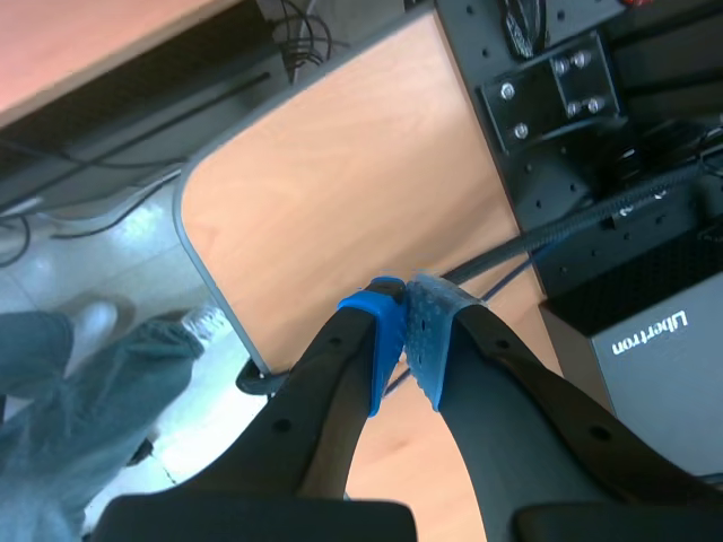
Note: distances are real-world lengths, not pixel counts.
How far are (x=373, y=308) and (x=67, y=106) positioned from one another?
47.4 cm

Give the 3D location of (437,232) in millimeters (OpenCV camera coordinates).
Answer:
(58, -37, 350)

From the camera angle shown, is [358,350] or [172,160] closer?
[358,350]

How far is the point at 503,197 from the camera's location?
1.145ft

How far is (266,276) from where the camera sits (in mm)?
347

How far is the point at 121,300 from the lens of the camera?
3.557ft

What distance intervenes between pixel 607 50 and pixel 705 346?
214 mm

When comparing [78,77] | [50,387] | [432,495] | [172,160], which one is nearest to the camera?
[78,77]

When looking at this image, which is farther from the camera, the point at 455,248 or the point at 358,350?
the point at 455,248

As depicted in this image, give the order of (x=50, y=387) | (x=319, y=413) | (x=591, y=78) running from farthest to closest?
(x=50, y=387) > (x=591, y=78) > (x=319, y=413)

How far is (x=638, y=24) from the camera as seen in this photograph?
0.771 feet

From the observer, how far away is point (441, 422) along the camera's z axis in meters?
0.396

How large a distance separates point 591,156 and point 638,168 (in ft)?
0.112

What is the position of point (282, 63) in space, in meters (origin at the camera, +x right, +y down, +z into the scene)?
(-0.093, -0.248, 0.506)

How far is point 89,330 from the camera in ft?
3.318

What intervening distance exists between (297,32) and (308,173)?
705 millimetres

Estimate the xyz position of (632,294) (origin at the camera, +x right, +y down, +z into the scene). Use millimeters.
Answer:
(197, 11, 324)

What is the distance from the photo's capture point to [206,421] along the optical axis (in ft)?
3.841

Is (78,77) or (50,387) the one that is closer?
(78,77)

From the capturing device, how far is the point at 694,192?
1.165ft

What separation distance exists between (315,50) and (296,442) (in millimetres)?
988

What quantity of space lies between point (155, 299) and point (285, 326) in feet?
2.818

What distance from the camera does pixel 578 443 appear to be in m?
0.064
